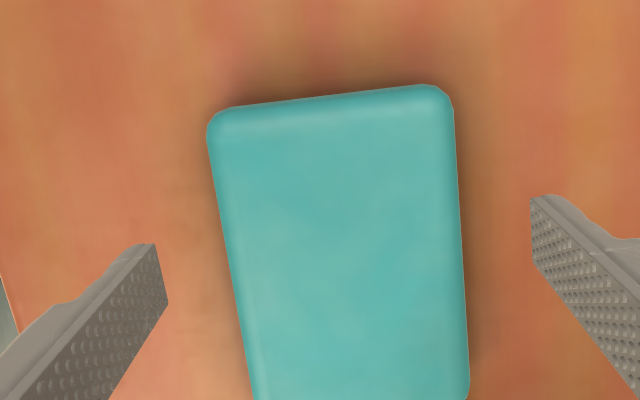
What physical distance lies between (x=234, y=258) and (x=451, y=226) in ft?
0.324

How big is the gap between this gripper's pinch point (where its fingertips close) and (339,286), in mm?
68

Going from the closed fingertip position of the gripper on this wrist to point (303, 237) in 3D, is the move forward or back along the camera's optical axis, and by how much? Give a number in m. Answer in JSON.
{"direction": "forward", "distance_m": 0.058}

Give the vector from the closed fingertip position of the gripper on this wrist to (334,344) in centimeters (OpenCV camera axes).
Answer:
(-0.1, 5.0, 7.3)

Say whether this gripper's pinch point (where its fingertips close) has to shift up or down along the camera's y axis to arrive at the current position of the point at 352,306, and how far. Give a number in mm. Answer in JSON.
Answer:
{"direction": "down", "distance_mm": 31}

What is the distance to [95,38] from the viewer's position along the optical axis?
0.274m

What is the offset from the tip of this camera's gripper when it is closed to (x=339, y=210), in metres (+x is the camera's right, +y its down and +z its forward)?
(0.001, -0.014, 0.054)

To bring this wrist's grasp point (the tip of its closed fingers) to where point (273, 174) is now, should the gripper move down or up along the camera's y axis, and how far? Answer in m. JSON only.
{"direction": "up", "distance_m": 0.029}

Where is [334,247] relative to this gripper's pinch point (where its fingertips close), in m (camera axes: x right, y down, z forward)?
(-0.001, 0.003, 0.059)

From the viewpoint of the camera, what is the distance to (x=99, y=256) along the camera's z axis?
0.306 meters

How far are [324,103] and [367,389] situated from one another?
5.44 inches

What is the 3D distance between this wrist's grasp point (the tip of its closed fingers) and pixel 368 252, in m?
0.061

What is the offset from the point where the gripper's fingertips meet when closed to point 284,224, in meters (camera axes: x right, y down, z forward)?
(-0.023, -0.007, 0.057)

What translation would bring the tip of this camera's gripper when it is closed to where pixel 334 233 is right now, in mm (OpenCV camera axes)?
(-1, -3, 57)

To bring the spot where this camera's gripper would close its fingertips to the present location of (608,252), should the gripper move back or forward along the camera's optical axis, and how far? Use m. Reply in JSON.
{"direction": "back", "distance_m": 0.060}

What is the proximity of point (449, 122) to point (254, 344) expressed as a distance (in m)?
0.137

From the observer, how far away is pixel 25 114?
28.6 cm

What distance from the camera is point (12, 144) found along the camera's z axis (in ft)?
0.952

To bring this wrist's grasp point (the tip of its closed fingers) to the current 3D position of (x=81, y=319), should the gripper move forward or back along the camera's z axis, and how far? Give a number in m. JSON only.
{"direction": "back", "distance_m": 0.052}

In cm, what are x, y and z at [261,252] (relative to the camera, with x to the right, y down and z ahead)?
(-2.6, 2.4, 26.9)
